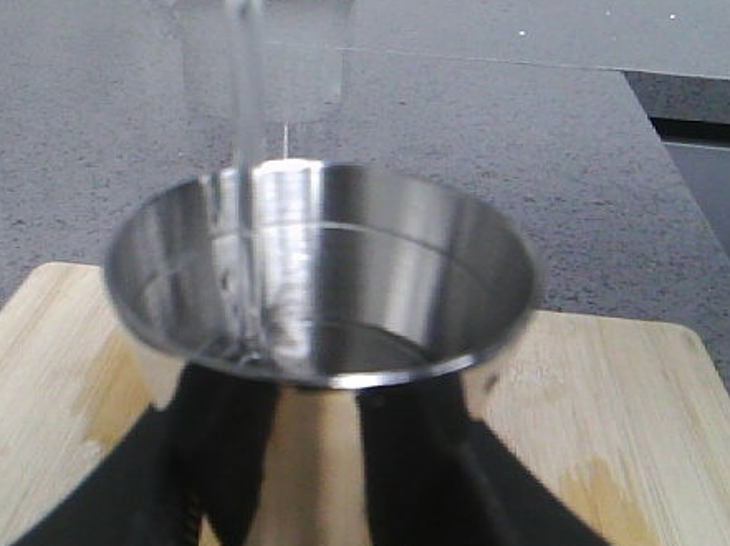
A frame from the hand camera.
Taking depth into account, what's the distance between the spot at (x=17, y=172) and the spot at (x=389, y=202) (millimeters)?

About 407 millimeters

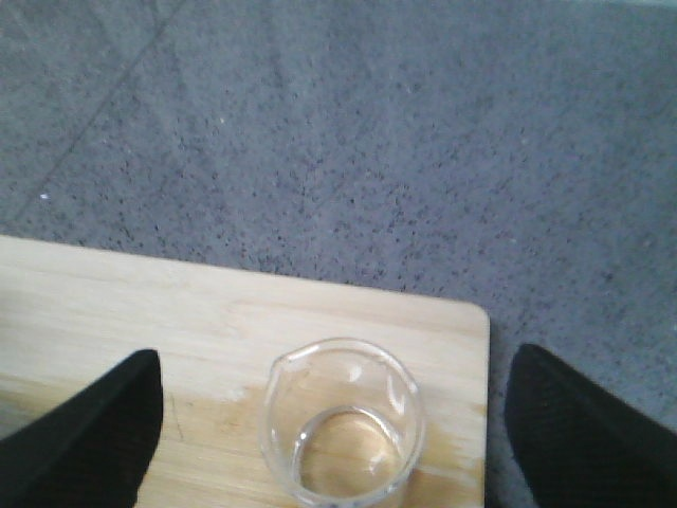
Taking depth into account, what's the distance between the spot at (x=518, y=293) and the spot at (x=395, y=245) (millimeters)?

About 68 millimeters

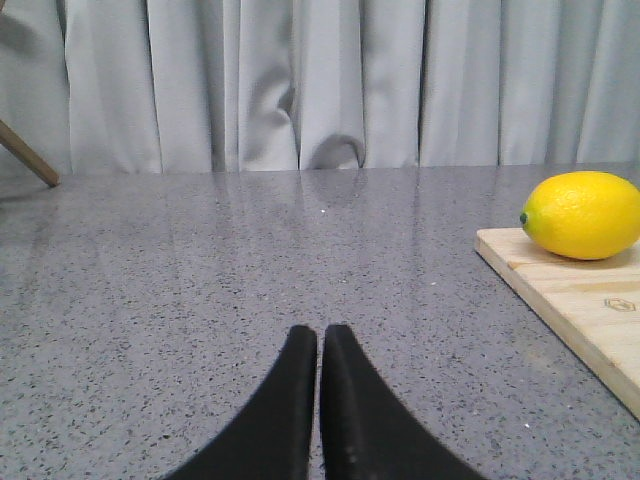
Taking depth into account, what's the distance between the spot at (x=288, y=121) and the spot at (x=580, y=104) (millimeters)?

About 431 millimeters

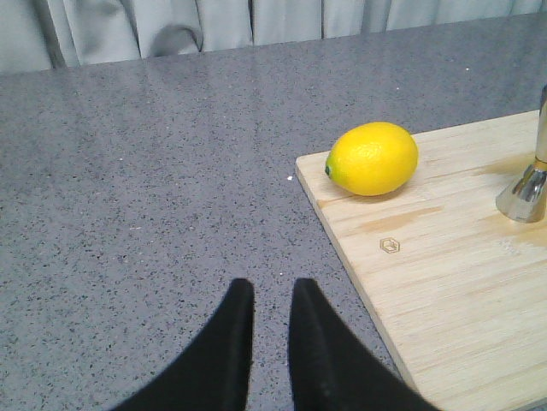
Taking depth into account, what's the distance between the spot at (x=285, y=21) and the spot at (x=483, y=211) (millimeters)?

About 447 millimeters

